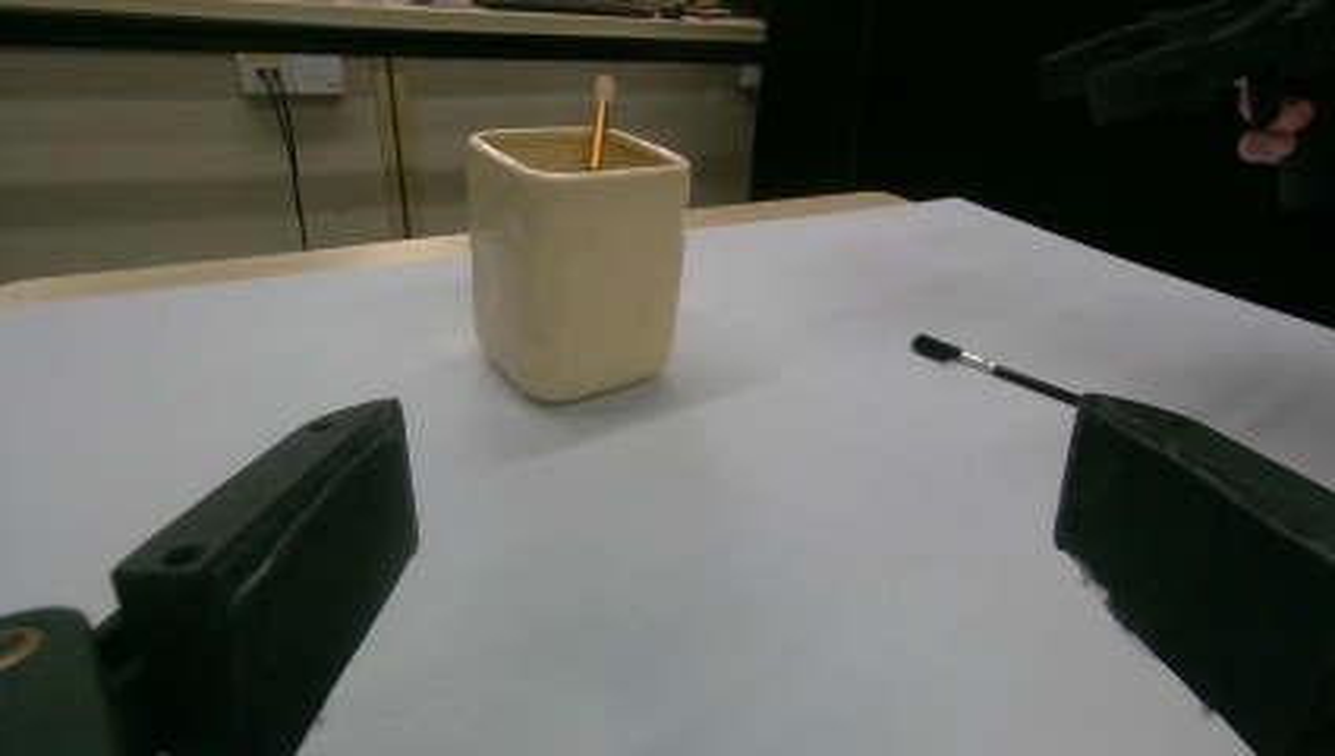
Operator: Given the location of the gold-handled makeup brush at pixel (606, 86), what camera-frame translation (left/right, up/down, forward/back) would bring the cup at pixel (577, 228) to it? Answer in millimetres.
Robot: right by 5, up by 85 and forward by 65
Operator: In terms of width, is the cup smaller than 50 mm?
Robot: no
